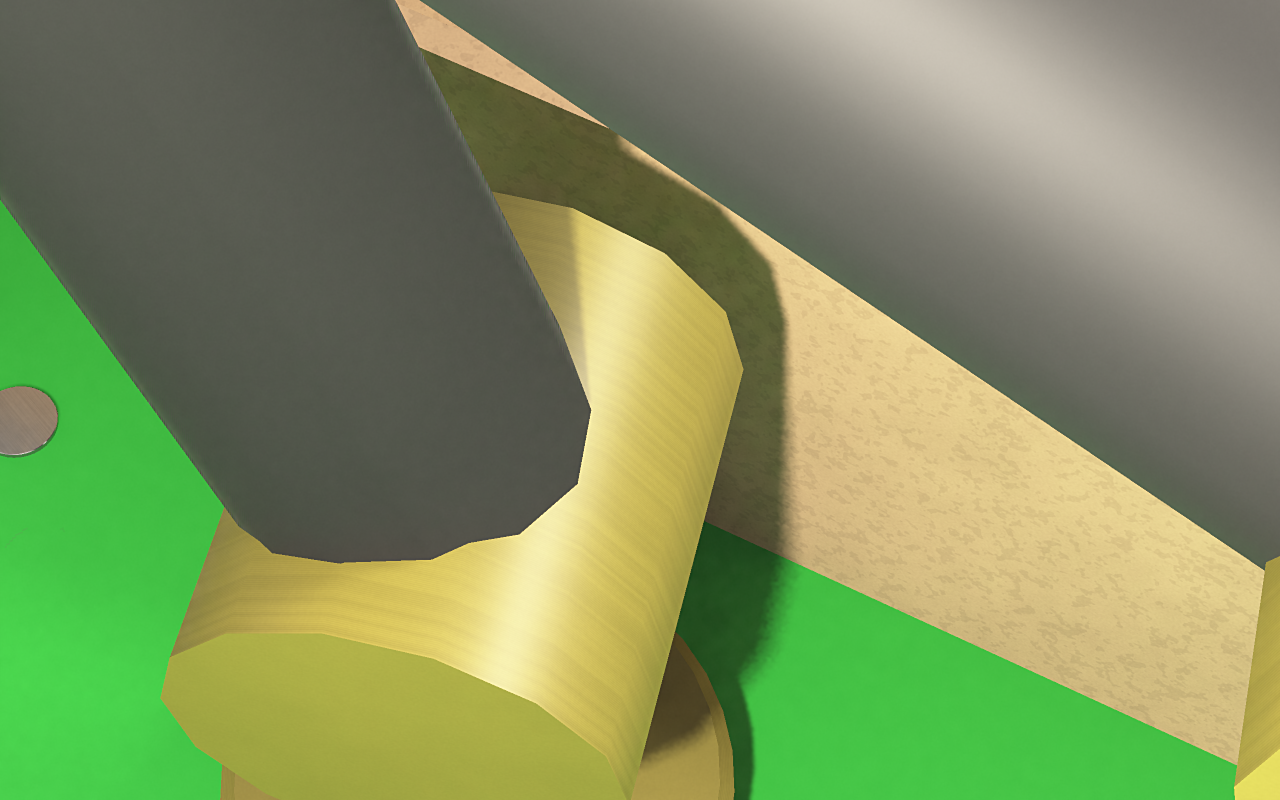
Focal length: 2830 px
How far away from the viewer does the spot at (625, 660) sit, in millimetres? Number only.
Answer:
590
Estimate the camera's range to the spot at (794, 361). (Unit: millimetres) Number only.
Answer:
733
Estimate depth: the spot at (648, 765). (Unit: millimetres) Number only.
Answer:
749
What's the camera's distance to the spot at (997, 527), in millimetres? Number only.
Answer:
751
